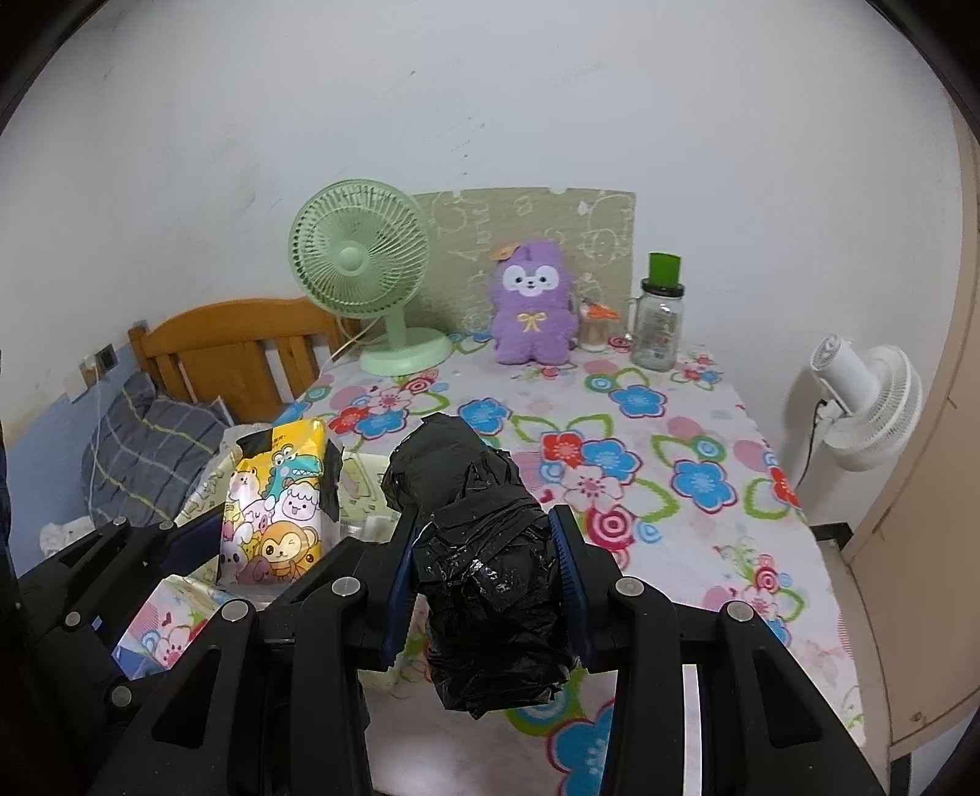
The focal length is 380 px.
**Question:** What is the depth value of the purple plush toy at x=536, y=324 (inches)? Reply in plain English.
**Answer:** Looking through the camera, the purple plush toy at x=536, y=324 is about 22.8 in away.

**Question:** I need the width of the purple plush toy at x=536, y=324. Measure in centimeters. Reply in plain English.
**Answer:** The breadth of the purple plush toy at x=536, y=324 is about 12.7 cm.

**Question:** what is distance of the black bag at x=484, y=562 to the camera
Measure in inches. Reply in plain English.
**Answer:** Looking through the camera, the black bag at x=484, y=562 is about 3.8 in away.

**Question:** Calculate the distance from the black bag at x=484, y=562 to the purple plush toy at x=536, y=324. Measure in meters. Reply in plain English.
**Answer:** As the crow flies, the black bag at x=484, y=562 to the purple plush toy at x=536, y=324 is 0.523 m.

